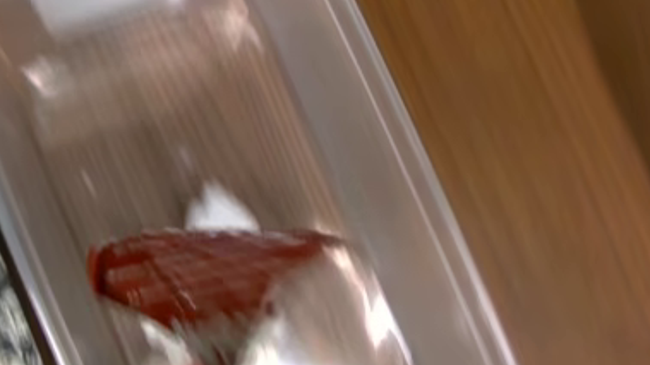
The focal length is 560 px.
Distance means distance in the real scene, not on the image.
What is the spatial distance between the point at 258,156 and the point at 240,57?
0.213 ft

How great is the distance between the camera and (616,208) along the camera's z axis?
411 mm

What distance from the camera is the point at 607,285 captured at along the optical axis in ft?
1.314

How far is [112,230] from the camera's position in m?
0.319

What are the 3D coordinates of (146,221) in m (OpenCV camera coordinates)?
(-0.108, 0.024, 0.325)

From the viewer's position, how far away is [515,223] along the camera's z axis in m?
0.389

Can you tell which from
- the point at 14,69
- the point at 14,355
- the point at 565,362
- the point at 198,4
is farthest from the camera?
the point at 565,362

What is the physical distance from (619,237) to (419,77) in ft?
0.582

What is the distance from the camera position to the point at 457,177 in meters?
0.384

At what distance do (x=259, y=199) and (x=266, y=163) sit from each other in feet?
0.076

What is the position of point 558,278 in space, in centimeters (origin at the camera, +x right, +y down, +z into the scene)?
(15.4, 6.5, 39.1)

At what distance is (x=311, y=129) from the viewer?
36.0cm

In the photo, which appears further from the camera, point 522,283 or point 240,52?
point 522,283

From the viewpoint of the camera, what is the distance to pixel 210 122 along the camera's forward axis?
34.4cm

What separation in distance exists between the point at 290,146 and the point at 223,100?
0.051m

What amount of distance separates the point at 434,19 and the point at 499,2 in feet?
0.168

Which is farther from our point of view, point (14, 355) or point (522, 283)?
point (522, 283)

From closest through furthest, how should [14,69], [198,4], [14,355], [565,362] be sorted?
[14,355]
[14,69]
[198,4]
[565,362]

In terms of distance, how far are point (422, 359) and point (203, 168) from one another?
0.183 meters

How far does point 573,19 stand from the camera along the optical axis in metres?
0.425

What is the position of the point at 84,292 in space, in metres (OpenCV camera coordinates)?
(-0.141, 0.064, 0.310)

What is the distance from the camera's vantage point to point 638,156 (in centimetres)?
42.2

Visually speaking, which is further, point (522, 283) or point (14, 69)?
point (522, 283)
